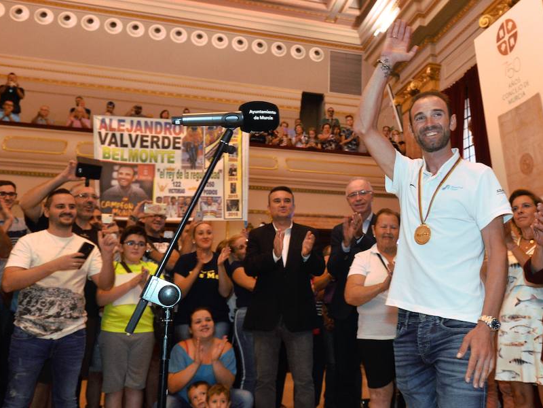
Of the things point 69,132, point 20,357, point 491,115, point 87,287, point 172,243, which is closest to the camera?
point 172,243

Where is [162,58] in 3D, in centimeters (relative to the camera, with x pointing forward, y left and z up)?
(1189, 246, 327)

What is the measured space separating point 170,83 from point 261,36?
97.3 inches

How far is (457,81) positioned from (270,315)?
7.23 m

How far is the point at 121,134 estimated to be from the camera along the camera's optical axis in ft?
23.0

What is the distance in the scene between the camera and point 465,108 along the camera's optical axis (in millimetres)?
8978

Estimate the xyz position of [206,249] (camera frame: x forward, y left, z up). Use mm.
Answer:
(4112, 512, -354)

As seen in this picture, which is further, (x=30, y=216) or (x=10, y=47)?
(x=10, y=47)

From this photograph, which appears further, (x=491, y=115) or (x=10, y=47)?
(x=10, y=47)

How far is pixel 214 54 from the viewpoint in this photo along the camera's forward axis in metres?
12.2

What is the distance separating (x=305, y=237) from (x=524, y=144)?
322 centimetres

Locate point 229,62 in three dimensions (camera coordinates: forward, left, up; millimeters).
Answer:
(12202, 985, 3293)

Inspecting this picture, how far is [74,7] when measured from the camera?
453 inches

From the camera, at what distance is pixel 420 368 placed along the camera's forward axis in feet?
5.55

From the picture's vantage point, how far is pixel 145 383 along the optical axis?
3614 millimetres

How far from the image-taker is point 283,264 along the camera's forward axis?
354 cm

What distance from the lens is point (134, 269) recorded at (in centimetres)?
383

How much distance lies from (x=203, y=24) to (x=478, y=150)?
7.09 m

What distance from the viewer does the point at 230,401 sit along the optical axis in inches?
137

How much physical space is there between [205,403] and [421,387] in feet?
6.66

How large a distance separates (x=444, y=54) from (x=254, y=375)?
8.17m

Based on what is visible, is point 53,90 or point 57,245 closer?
point 57,245

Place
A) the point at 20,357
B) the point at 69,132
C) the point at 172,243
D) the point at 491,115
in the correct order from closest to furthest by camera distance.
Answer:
1. the point at 172,243
2. the point at 20,357
3. the point at 491,115
4. the point at 69,132
